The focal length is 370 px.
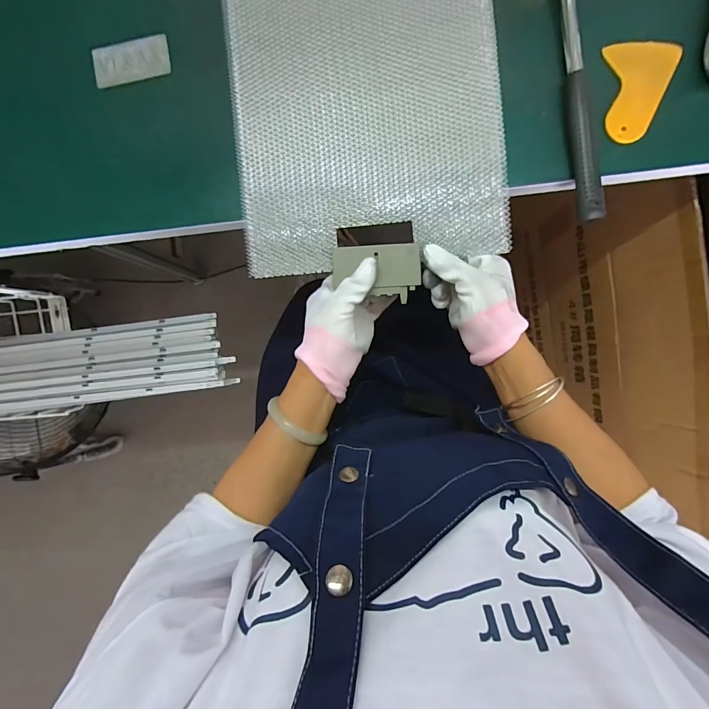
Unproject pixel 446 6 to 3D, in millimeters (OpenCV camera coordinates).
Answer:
(87, -329, 352)

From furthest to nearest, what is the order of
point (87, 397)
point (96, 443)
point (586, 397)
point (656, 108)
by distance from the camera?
point (96, 443) > point (586, 397) > point (87, 397) > point (656, 108)

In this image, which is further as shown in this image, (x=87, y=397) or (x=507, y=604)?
(x=87, y=397)

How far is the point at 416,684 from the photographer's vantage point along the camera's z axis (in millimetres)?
168

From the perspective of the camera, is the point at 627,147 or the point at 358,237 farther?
the point at 358,237

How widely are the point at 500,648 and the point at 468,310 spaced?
24.2cm

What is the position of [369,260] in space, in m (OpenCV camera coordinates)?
(0.014, -0.088, 0.349)

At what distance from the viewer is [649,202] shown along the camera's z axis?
45.0 centimetres

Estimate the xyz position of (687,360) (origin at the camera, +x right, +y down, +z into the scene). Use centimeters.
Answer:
(38.1, 0.7, 42.7)

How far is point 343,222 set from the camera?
366mm

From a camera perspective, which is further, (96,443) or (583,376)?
(96,443)

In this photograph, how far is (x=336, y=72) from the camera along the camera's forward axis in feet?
1.183

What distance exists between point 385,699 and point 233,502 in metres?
0.202

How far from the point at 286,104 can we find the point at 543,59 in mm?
245

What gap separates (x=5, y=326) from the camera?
60.3 cm

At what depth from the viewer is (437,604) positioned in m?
0.195

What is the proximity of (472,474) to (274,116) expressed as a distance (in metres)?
0.368

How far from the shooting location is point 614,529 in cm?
25.0

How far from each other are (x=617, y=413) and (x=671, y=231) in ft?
0.807

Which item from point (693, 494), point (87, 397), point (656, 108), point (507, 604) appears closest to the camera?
point (507, 604)

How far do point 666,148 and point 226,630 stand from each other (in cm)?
52.2

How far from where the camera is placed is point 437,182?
1.172ft

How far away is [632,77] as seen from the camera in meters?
0.345
